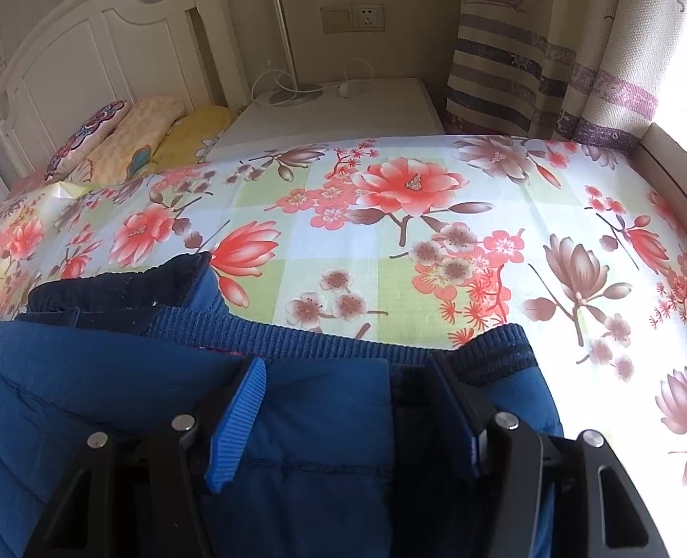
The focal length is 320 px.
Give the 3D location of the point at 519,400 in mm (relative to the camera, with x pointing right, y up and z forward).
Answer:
(57, -39, 85)

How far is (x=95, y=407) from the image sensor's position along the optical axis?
92mm

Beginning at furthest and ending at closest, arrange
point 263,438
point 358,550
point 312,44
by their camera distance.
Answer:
point 312,44, point 263,438, point 358,550

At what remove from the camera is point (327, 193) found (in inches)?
8.83

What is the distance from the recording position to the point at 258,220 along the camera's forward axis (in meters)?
0.22

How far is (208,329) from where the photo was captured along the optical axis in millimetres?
122

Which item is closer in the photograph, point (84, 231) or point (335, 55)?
point (84, 231)

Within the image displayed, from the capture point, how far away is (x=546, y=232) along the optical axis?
0.18 meters

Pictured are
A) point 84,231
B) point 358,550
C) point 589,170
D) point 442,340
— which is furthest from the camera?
point 84,231

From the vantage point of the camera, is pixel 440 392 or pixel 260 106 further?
pixel 260 106

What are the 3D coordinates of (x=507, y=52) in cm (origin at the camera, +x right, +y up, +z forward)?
(30.9, 43.0, 41.9)

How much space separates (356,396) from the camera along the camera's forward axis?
0.342 ft

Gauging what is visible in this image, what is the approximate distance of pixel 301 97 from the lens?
0.73 meters

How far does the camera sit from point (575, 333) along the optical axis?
13.5 centimetres

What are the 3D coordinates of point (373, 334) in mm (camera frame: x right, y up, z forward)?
(15, -27, 154)

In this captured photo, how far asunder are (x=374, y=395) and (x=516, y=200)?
18.0 centimetres

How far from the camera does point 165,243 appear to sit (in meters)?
0.22

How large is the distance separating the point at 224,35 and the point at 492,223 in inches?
35.39

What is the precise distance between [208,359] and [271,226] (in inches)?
4.73

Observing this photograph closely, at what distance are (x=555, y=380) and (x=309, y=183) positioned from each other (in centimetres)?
21.3

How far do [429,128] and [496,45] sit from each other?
0.23 metres

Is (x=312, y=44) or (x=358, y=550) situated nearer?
(x=358, y=550)
